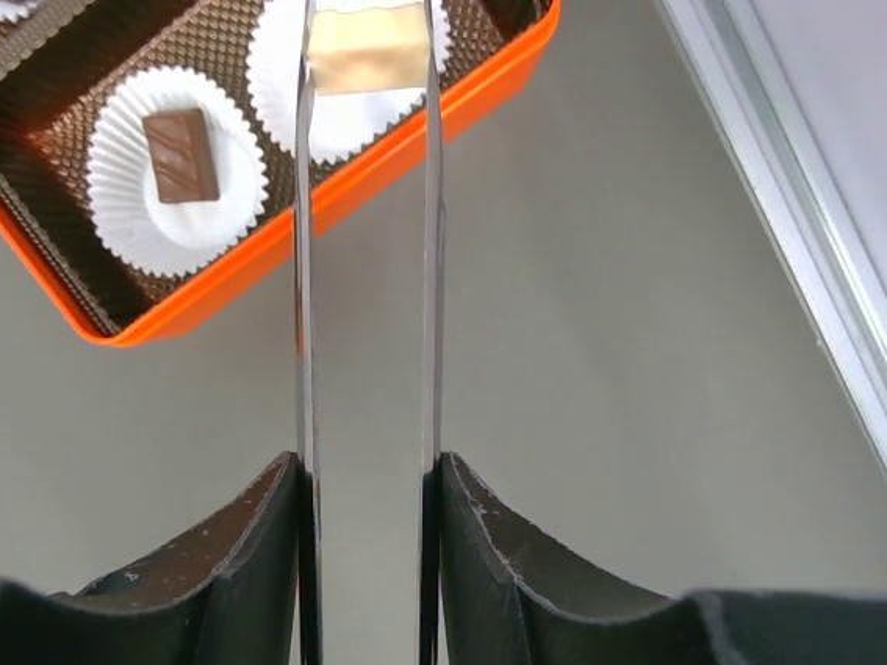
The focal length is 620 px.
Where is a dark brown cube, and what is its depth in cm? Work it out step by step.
Location: (183, 165)
Edges: (172, 112), (189, 201)
Size in pixels = √((189 − 172)² + (201 − 112)²) = 91 px
Real size ≈ 3.2 cm
Depth = focal length × real size ÷ size in pixels = 620 × 3.2 ÷ 91 = 21.8 cm
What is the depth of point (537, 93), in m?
0.249
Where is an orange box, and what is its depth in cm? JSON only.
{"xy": [502, 74], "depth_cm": 20.5}
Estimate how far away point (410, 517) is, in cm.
27.9
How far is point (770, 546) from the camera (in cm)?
27.3
